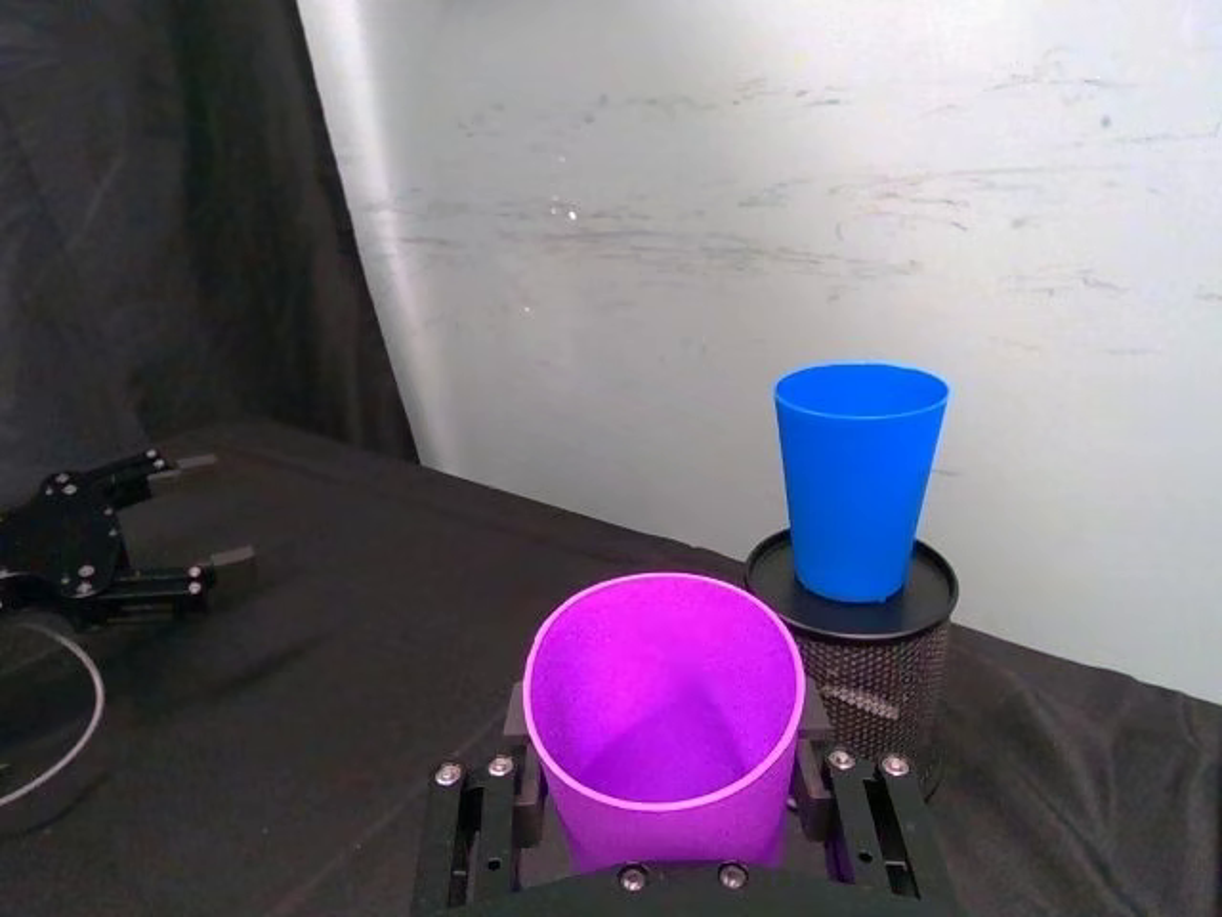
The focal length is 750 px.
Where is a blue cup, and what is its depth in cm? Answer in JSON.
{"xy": [860, 425], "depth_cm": 25.7}
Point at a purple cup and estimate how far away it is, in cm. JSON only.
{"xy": [663, 692], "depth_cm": 16.5}
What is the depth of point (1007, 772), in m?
0.326
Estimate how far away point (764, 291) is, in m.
0.739
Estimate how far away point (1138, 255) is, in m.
0.552
